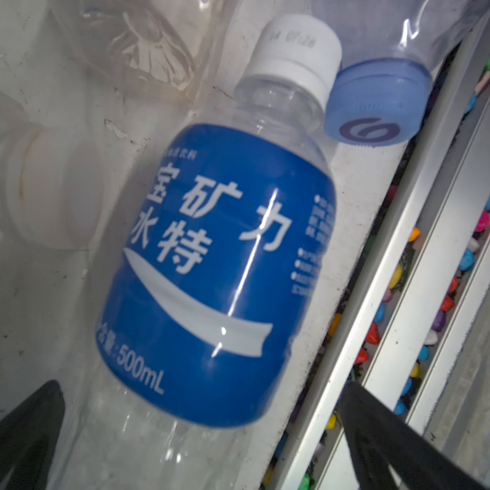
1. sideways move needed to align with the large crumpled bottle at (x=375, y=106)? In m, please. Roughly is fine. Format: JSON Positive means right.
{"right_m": 0.06}
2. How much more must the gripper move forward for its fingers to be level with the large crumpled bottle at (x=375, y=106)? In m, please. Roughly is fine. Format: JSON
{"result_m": 0.04}
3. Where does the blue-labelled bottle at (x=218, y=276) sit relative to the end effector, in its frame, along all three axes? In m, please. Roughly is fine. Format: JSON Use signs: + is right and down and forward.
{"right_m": 0.00, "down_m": -0.05, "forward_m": 0.00}
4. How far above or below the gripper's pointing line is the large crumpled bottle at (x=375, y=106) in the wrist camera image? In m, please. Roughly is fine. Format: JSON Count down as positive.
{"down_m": -0.08}
